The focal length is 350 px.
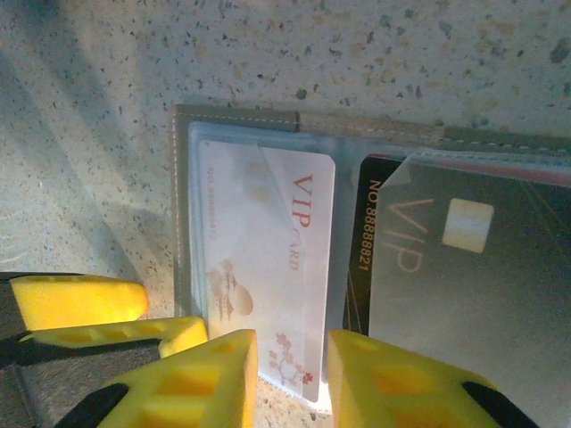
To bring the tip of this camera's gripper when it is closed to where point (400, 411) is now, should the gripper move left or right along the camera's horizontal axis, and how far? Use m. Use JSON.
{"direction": "right", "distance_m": 0.017}

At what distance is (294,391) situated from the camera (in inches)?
4.95

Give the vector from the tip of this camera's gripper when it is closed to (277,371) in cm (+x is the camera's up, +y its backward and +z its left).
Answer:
(-2.2, -3.6, 0.5)

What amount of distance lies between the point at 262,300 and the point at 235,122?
64mm

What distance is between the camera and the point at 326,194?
99 millimetres

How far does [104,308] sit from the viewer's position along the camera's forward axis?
0.594 feet

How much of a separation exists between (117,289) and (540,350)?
0.182m

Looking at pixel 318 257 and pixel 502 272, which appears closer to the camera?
pixel 502 272

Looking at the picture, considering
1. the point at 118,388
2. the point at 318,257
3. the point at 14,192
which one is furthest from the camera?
the point at 14,192

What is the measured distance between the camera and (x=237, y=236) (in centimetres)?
12.4

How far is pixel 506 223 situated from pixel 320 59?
0.214 ft

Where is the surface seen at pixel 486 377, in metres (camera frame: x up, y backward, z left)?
(-0.038, -0.082, -0.047)

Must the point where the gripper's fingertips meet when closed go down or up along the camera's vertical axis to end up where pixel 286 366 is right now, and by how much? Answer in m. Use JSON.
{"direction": "down", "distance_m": 0.019}

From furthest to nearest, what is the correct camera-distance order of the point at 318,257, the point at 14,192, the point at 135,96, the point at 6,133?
the point at 14,192, the point at 6,133, the point at 135,96, the point at 318,257

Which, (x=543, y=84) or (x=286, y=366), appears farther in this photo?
(x=286, y=366)

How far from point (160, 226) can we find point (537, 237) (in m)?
0.150

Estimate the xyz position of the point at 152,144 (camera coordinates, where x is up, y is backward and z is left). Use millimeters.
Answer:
(33, -157, 61)

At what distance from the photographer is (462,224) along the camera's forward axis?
0.076 m

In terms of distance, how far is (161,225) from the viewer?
0.168 metres

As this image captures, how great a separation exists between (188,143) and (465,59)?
10.2cm

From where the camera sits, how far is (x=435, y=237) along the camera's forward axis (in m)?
0.081

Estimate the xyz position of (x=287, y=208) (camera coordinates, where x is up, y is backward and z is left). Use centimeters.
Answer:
(0.3, -10.8, 0.0)

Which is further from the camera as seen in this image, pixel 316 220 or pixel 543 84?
pixel 316 220

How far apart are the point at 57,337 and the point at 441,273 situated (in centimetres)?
11.4

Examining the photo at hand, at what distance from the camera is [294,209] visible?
0.348 feet

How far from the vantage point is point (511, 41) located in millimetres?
73

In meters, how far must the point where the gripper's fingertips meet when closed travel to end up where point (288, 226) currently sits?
0.036
